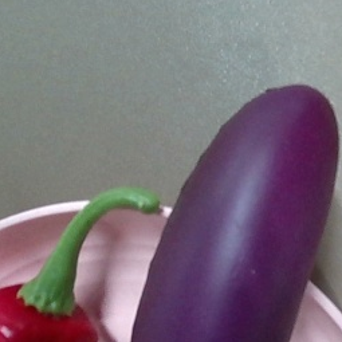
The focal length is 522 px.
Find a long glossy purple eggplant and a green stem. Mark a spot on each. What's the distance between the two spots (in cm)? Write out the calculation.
Long glossy purple eggplant: at (228, 313), depth ≈ 10.7 cm
Green stem: at (63, 268), depth ≈ 16.2 cm
Difference in the image plane ≈ 5.2 cm
Depth difference = 16.2 − 10.7 = 5.5 cm
Distance = √(difference in the image plane² + depth difference²) = √(5.2² + 5.5²) = 7.6 cm
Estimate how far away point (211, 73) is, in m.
0.191
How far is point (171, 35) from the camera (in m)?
0.194
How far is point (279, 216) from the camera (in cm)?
11.1
